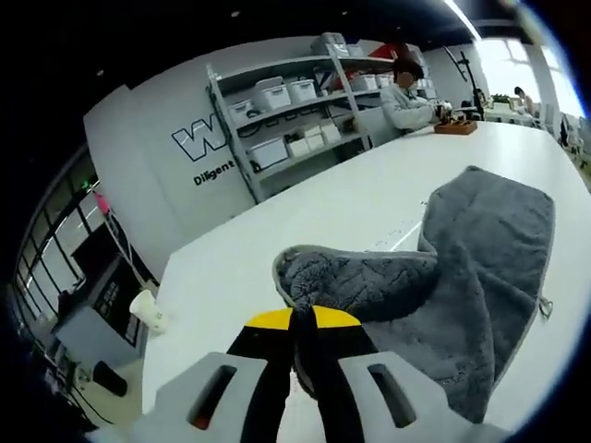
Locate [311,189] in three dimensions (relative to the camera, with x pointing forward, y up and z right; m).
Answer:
(0.740, 0.122, 0.048)

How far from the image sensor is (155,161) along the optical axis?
69.36 inches

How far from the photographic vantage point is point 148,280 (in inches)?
70.93

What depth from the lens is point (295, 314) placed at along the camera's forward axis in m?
0.103

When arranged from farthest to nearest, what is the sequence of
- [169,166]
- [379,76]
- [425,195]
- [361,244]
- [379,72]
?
[379,72] > [379,76] > [169,166] > [425,195] > [361,244]

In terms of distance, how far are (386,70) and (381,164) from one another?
3642 mm

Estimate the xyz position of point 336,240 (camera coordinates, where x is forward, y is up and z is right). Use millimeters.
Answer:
(400, -39, 78)

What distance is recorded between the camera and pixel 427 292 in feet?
0.637

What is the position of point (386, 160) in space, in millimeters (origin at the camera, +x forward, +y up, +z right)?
(759, 266, 378)

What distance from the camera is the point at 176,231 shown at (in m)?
2.054

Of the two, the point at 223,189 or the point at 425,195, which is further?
the point at 223,189

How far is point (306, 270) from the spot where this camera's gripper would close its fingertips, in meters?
0.021

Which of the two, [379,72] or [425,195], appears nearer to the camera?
[425,195]

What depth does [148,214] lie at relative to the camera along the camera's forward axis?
1811mm

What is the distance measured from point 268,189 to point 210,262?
199.5 centimetres

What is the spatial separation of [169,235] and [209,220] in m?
0.559

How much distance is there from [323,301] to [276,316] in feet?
0.148

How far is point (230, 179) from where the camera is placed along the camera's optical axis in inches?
89.74

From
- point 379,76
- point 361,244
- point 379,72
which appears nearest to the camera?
point 361,244

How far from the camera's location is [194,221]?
7.102 ft

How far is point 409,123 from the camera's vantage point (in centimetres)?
101.4

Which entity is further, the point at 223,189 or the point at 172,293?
the point at 223,189

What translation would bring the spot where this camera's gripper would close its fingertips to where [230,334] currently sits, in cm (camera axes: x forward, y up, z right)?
(14.4, -13.4, -11.0)

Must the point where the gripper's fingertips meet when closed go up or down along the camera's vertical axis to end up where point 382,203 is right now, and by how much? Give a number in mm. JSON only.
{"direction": "up", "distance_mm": 96}

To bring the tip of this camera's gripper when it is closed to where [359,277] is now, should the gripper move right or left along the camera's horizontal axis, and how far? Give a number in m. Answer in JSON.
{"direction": "right", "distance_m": 0.052}

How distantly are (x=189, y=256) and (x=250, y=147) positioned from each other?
199.1 centimetres

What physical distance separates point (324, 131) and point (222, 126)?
128.9 centimetres
